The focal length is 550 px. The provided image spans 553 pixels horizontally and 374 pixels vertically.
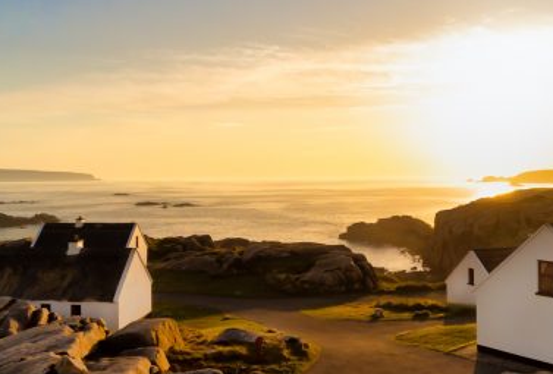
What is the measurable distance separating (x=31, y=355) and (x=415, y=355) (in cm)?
2056

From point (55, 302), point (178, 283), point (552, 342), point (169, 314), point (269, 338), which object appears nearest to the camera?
point (552, 342)

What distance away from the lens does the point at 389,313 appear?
4728cm

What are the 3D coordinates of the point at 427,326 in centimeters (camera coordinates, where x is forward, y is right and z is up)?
(4173, 1148, -1057)

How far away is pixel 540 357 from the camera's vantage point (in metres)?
28.5

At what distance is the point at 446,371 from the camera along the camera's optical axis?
28904 mm

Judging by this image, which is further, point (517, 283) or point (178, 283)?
point (178, 283)

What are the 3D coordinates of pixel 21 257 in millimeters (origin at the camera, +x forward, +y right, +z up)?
(45017, -20355, -5620)

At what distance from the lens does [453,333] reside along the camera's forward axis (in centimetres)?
3672

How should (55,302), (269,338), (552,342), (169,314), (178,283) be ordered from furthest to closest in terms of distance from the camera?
1. (178,283)
2. (169,314)
3. (55,302)
4. (269,338)
5. (552,342)

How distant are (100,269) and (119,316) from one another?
4.40 m

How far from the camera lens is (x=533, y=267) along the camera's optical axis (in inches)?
1130

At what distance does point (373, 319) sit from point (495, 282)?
15660 mm

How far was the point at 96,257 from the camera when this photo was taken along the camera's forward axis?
44.4 meters

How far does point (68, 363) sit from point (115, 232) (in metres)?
34.9

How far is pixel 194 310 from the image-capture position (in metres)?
51.7

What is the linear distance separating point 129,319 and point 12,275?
9813mm

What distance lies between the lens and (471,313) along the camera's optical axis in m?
46.2

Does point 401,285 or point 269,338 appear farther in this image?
point 401,285

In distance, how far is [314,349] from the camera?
34.7 meters

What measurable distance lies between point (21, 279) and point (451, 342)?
105 ft

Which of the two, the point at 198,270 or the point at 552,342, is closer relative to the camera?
the point at 552,342

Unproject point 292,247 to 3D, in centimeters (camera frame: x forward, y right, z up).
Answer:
(7051, 211, -768)
